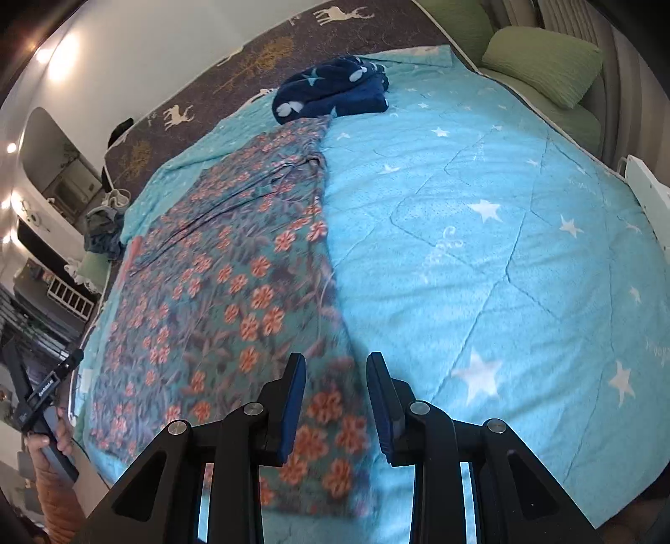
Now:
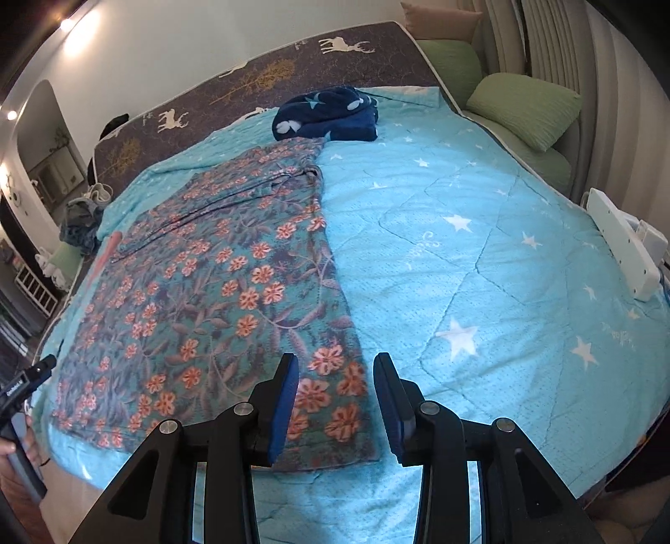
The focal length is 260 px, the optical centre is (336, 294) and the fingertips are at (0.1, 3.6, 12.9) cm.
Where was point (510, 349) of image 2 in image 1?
[538, 387]
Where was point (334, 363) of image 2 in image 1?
[332, 411]
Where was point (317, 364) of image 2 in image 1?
[315, 410]
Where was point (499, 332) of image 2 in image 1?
[528, 365]
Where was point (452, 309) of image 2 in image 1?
[473, 337]
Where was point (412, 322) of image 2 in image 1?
[424, 359]
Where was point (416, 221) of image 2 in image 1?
[435, 213]
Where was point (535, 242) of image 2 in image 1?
[575, 229]
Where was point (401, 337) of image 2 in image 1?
[410, 379]
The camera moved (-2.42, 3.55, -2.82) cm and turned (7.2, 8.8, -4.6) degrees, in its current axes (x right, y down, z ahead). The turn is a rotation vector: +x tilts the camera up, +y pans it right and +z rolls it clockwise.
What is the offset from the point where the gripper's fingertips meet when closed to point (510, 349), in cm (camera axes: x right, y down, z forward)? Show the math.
In image 1: (538, 387)
Lens distortion: too large to triangulate
Depth by eye ≈ 13.6 cm
Right of the camera ≈ 11.1 cm
Down from the camera ≈ 3.5 cm
Offset = (right, down, depth) − fingertips = (11.1, 3.5, 13.6) − (0.1, 3.6, 12.9) = (11.0, -0.1, 0.7) cm
Between the fingers? no
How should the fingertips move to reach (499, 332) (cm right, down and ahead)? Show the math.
In image 1: (528, 365)
Lens distortion: too large to triangulate
Depth by eye ≈ 14.6 cm
Right of the camera ≈ 10.8 cm
Down from the camera ≈ 2.5 cm
Offset = (right, down, depth) − fingertips = (10.8, 2.5, 14.6) − (0.1, 3.6, 12.9) = (10.7, -1.1, 1.7) cm
Between the fingers? no
